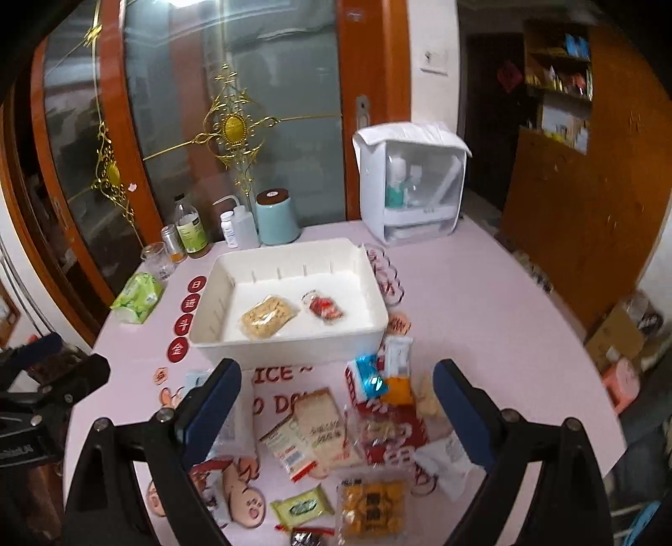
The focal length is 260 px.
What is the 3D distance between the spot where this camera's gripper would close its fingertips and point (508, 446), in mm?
92

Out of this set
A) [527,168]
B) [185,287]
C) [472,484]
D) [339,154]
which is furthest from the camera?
[527,168]

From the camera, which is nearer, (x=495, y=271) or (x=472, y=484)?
(x=472, y=484)

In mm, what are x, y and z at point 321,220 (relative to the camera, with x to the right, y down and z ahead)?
(-51, -220, 807)

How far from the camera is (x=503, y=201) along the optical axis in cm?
232.0

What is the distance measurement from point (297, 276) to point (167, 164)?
0.529 m

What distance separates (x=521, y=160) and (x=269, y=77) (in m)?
2.072

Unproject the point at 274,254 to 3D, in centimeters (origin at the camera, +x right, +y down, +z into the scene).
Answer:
(-13.5, -7.4, 53.8)

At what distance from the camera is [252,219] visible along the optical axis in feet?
2.087

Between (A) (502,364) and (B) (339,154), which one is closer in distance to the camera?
(A) (502,364)

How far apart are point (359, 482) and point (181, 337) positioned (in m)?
0.436

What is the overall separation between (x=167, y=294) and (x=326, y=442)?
54.0cm

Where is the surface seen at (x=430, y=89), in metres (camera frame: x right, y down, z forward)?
(0.262, -0.561, 0.524)

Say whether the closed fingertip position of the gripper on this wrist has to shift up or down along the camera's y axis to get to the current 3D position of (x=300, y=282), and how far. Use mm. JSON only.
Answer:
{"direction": "up", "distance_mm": 52}

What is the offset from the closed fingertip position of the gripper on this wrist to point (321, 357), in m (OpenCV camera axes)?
(-0.025, 0.074, 0.272)

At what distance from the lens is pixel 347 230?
2.401 ft

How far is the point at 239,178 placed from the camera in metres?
0.655

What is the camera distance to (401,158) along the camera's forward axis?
0.525 meters

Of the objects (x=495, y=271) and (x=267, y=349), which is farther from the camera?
(x=495, y=271)

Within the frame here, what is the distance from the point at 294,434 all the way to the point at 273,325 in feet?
0.675

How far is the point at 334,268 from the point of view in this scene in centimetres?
57.7

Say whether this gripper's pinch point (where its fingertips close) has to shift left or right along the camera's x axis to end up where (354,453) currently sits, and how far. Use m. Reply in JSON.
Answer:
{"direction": "right", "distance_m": 0.023}

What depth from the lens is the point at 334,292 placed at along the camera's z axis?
1.771ft

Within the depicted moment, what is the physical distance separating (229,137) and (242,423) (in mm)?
670

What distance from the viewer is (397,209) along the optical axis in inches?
22.60

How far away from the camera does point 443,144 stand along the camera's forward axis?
50.0 cm

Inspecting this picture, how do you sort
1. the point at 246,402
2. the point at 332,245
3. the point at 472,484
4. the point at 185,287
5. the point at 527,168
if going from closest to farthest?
the point at 472,484 < the point at 246,402 < the point at 332,245 < the point at 185,287 < the point at 527,168
